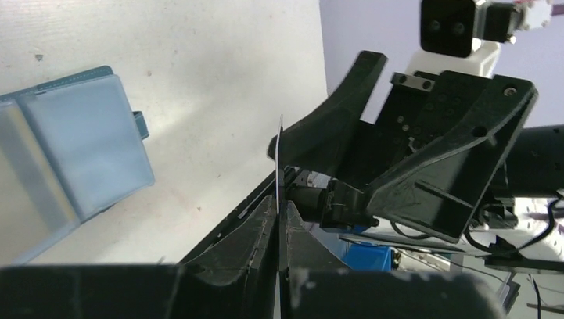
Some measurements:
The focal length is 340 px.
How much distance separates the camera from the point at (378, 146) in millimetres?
It's 247 mm away.
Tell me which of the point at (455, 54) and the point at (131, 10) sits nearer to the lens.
The point at (455, 54) sits closer.
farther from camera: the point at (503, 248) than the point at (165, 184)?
yes
